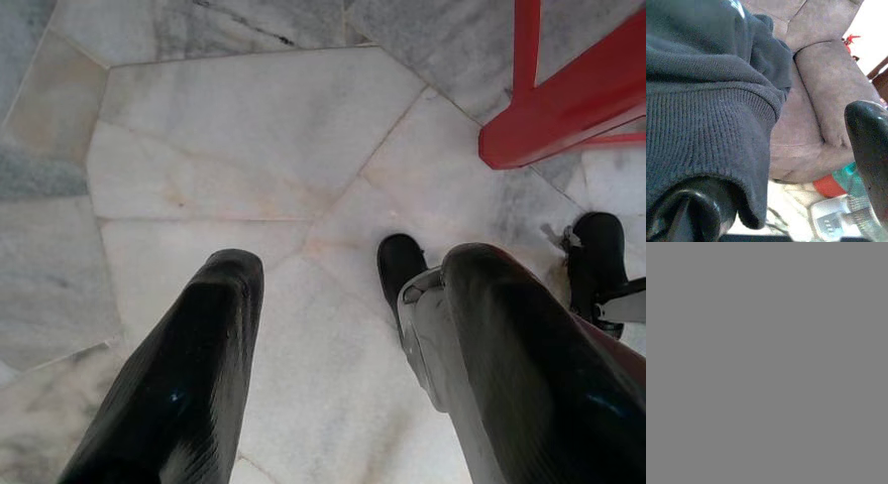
camera depth of the marble floor seen at [222, 151]	25.1 inches
camera depth of the spot at [293, 328]	25.5 inches
camera depth of the spot at [510, 22]	23.5 inches
camera depth of the spot at [227, 42]	24.6 inches
camera depth of the spot at [279, 295]	25.5 inches
camera depth of the spot at [138, 86]	25.1 inches
